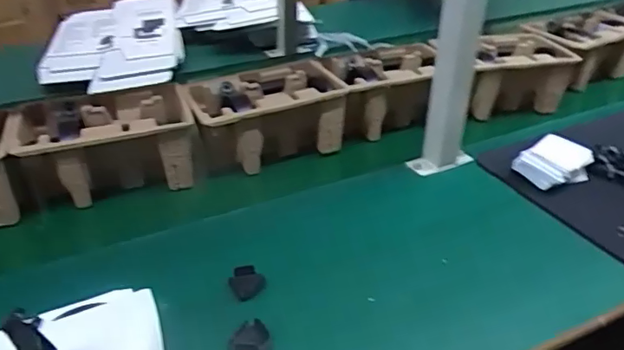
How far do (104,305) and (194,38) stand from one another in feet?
2.845

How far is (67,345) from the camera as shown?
50.6 cm

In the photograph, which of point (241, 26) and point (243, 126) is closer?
point (243, 126)

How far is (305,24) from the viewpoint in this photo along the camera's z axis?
1273 mm

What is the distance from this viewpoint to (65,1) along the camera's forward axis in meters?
1.885

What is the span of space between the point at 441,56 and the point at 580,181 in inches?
10.77

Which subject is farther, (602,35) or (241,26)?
(241,26)

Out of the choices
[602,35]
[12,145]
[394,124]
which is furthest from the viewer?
[602,35]

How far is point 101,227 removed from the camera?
705 mm

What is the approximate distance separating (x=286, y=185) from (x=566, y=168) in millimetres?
398

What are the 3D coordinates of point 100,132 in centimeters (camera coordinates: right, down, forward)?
(-27.4, -5.5, 70.2)

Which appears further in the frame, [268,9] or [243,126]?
[268,9]

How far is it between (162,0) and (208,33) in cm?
21.7

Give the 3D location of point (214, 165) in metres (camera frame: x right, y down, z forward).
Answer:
(-0.144, -0.013, 0.801)

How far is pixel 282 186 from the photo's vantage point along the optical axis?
2.565 feet

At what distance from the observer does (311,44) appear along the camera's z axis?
1.268 metres

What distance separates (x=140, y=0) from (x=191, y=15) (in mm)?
221

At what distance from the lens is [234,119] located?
0.734 meters

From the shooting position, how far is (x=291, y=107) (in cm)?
77.5

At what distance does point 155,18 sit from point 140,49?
0.222m

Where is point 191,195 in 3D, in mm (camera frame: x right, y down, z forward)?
(-173, 29, 772)

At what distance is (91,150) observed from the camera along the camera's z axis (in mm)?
684

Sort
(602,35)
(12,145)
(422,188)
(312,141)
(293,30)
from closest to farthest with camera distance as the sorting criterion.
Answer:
(12,145) < (422,188) < (312,141) < (602,35) < (293,30)
